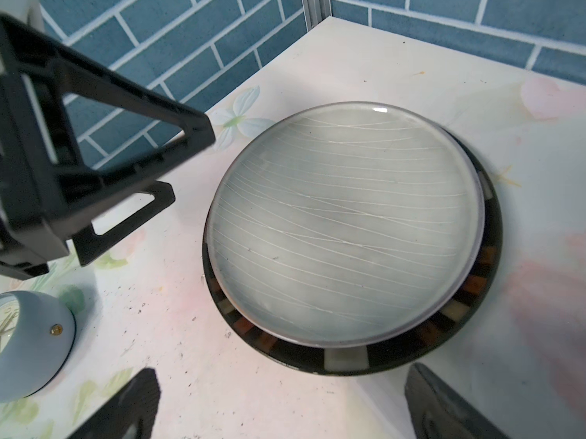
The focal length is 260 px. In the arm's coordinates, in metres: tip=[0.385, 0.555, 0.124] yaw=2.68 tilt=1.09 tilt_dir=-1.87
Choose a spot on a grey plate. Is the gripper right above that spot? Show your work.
Grey plate: pixel (343, 223)
Where the gripper would land: (319, 398)
Offset right in the image ≈ 0.033 m
Offset up in the image ≈ 0.110 m
Image right, in the arm's axes = (cos(yaw), sin(yaw)) = (cos(2.68), sin(2.68)) = (-0.895, 0.445)
Image up, in the arm's axes = (-sin(yaw), cos(yaw)) = (-0.445, -0.895)
Move = offset right × image right + offset up × image up = 0.033 × (-0.895, 0.445) + 0.110 × (-0.445, -0.895) = (-0.078, -0.084) m
Target = tip + move = (0.385, 0.555) + (-0.078, -0.084) = (0.307, 0.471) m
Distance to move = √((-0.078)² + (-0.084)²) = 0.115 m
Lined up (within 0.02 m)? 0.115 ≥ 0.02, so no
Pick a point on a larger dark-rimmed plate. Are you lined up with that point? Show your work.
Larger dark-rimmed plate: pixel (343, 358)
Where the gripper would land: (319, 398)
Offset right in the image ≈ 0.021 m
Offset up in the image ≈ 0.017 m
Image right, in the arm's axes = (cos(yaw), sin(yaw)) = (cos(2.68), sin(2.68)) = (-0.895, 0.445)
Image up, in the arm's axes = (-sin(yaw), cos(yaw)) = (-0.445, -0.895)
Move = offset right × image right + offset up × image up = 0.021 × (-0.895, 0.445) + 0.017 × (-0.445, -0.895) = (-0.026, -0.006) m
Target = tip + move = (0.385, 0.555) + (-0.026, -0.006) = (0.359, 0.549) m
Distance to move = √((-0.026)² + (-0.006)²) = 0.027 m
Lined up (within 0.02 m)? 0.027 ≥ 0.02, so no
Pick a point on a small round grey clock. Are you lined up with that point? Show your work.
Small round grey clock: pixel (10, 349)
Where the gripper would land: (319, 398)
Offset right in the image ≈ -0.239 m
Offset up in the image ≈ 0.033 m
Image right, in the arm's axes = (cos(yaw), sin(yaw)) = (cos(2.68), sin(2.68)) = (-0.895, 0.445)
Image up, in the arm's axes = (-sin(yaw), cos(yaw)) = (-0.445, -0.895)
Move = offset right × image right + offset up × image up = -0.239 × (-0.895, 0.445) + 0.033 × (-0.445, -0.895) = (0.199, -0.136) m
Target = tip + move = (0.385, 0.555) + (0.199, -0.136) = (0.584, 0.419) m
Distance to move = √(0.199² + (-0.136)²) = 0.241 m
Lined up (within 0.02 m)? 0.241 ≥ 0.02, so no
